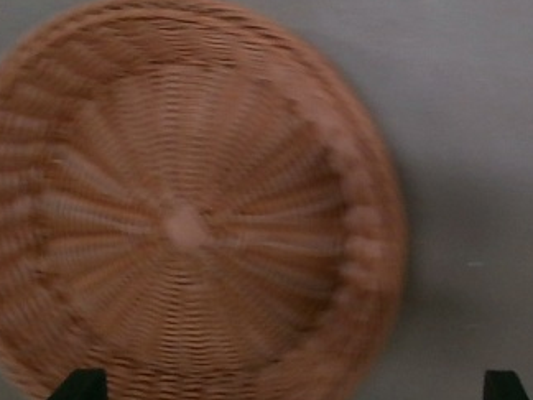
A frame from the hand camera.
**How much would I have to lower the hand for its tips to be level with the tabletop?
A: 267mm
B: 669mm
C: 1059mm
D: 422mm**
A

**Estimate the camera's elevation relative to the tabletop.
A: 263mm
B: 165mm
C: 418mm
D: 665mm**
C

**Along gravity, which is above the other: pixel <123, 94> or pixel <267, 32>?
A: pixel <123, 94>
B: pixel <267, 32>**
B

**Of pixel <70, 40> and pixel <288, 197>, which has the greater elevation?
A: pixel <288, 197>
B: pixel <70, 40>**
B

